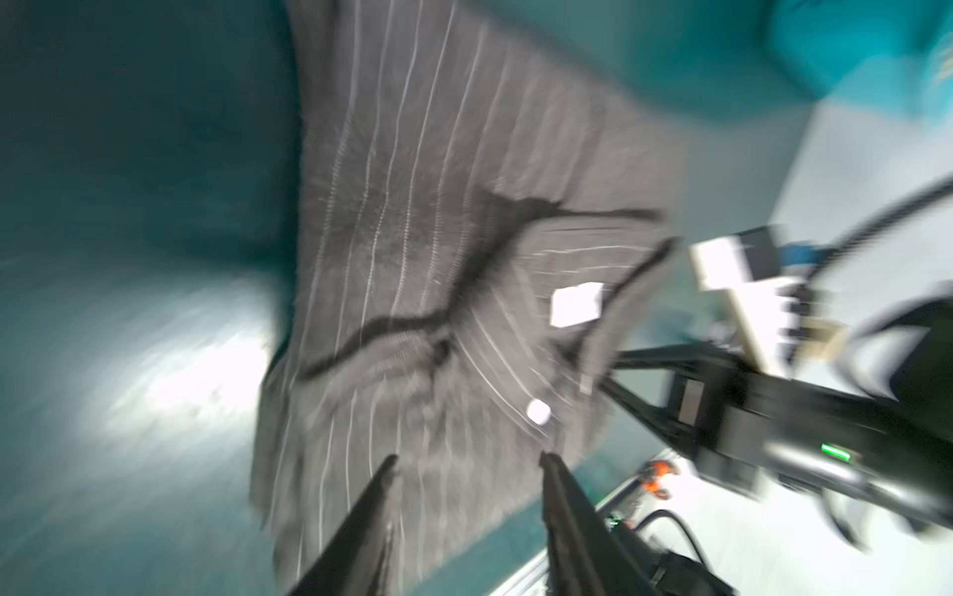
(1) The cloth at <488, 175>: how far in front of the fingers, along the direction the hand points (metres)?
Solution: 0.090
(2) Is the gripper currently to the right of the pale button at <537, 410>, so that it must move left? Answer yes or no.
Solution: No
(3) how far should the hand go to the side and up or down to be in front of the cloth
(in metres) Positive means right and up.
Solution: (0.009, 0.064)
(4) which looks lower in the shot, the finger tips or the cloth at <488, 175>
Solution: The finger tips
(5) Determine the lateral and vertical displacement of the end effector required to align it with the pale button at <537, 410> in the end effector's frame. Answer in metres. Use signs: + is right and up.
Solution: (0.040, -0.059)
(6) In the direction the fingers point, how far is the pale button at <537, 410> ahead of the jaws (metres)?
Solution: 0.083
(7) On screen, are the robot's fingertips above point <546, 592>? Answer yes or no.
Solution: Yes
